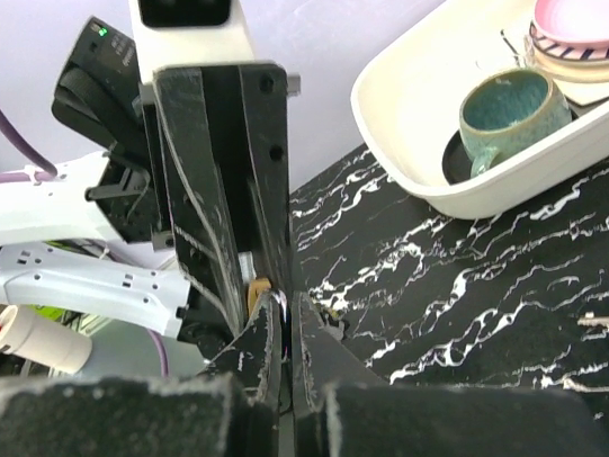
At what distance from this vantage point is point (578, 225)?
1.443ft

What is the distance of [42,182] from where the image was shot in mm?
356

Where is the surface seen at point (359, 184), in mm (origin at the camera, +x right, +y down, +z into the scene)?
(82, -66, 663)

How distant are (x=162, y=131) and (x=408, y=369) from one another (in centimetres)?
36.2

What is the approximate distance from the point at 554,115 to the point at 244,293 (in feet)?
1.295

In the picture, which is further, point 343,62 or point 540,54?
point 343,62

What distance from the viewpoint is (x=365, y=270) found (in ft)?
1.849

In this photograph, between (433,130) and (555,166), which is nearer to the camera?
(555,166)

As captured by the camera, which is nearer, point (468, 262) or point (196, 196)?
point (196, 196)

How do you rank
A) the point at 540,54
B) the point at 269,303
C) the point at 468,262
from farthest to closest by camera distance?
the point at 540,54, the point at 468,262, the point at 269,303

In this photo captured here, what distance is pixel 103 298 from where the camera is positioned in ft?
1.493

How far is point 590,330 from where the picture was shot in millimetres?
382

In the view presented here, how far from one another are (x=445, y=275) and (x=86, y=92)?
394 millimetres

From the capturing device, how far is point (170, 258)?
32.48 inches

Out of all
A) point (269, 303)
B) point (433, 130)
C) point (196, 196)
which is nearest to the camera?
point (269, 303)

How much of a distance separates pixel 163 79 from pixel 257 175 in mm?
58

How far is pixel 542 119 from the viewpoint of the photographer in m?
0.432

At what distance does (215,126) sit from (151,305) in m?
0.310

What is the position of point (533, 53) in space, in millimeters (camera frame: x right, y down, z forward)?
(282, -216, 553)

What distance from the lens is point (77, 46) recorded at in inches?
10.18

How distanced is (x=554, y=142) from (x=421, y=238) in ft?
0.608

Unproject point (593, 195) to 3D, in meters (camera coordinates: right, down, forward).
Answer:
(0.290, -0.033, 0.448)

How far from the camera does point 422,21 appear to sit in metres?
0.630
